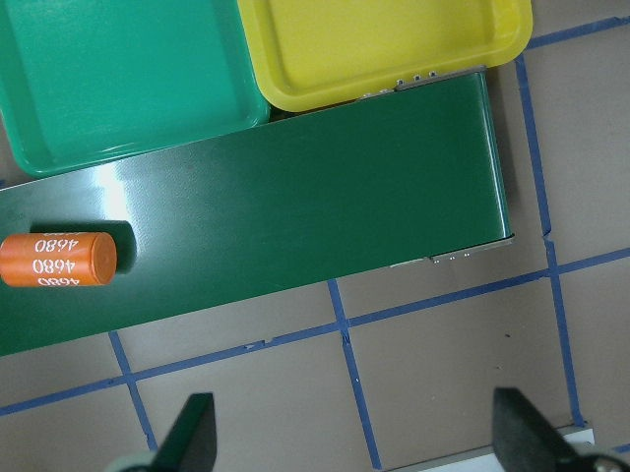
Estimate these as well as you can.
> does the gripper need to shift left to line up with the cylinder
yes
